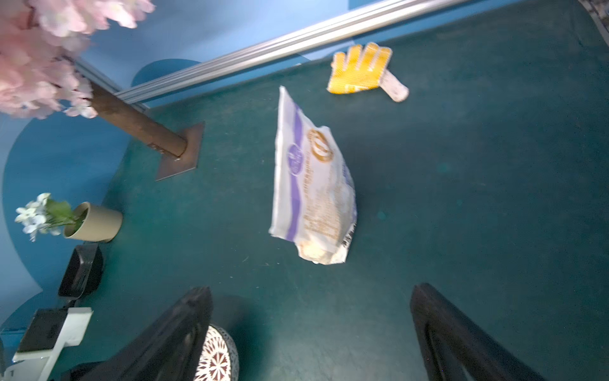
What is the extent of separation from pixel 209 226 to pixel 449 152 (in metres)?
0.47

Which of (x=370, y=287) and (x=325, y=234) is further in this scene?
(x=370, y=287)

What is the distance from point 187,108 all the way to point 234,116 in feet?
0.70

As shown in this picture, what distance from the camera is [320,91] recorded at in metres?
0.49

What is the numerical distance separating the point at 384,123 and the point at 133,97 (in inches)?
30.46

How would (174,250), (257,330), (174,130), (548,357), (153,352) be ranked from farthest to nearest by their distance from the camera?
(174,130)
(174,250)
(257,330)
(548,357)
(153,352)

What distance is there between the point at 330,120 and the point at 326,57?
18.4 cm

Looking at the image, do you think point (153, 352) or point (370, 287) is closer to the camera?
point (153, 352)

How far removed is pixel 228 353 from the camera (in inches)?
11.24

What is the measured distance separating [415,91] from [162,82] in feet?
2.25

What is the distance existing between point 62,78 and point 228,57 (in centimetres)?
31.4

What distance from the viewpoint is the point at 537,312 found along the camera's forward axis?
0.24 m

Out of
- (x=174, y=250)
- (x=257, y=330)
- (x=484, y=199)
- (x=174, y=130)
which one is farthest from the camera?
(x=174, y=130)

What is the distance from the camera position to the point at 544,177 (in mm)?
282

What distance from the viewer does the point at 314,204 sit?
230 millimetres

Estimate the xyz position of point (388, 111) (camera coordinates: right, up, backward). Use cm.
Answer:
(16.0, 12.5, -40.4)

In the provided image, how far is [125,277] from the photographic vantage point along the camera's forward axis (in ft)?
1.61

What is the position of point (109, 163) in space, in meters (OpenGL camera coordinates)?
(-0.615, 0.055, -0.673)

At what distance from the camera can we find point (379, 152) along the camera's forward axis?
380 mm

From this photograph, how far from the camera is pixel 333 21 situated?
0.44m

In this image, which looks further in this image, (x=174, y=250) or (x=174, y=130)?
(x=174, y=130)

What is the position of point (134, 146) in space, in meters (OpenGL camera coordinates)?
(-0.557, 0.108, -0.700)

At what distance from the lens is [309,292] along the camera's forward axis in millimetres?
333
